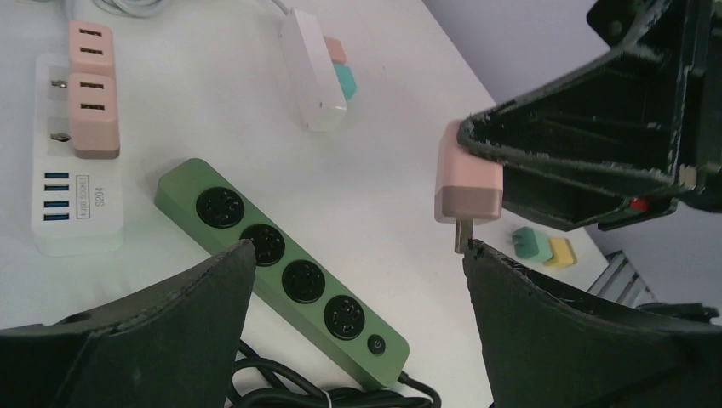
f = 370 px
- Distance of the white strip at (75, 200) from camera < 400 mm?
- yes
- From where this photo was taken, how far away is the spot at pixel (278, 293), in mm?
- ~283 mm
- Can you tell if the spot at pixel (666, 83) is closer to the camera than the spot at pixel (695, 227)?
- yes
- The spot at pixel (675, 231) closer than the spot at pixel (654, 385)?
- no
